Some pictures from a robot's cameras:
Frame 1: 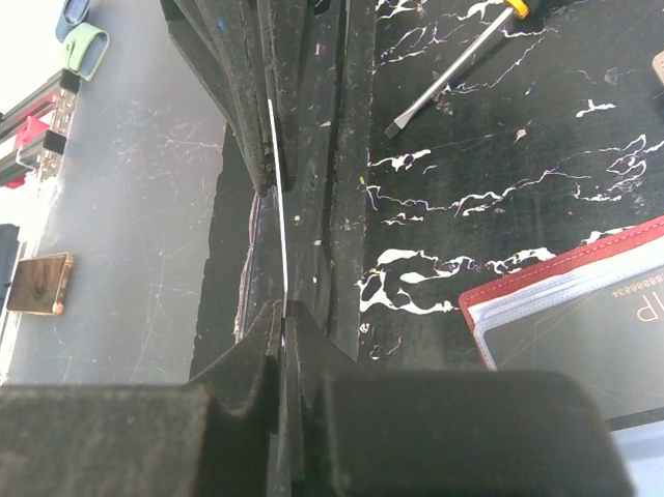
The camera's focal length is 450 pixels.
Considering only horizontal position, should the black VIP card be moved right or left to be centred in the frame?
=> left
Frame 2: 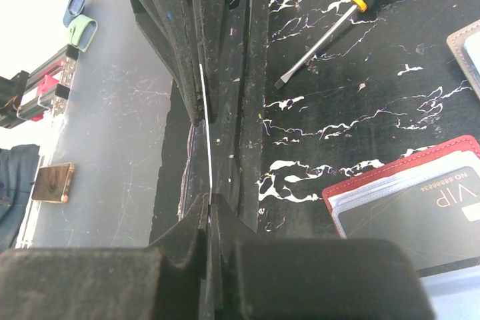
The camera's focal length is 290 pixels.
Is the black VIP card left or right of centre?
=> right
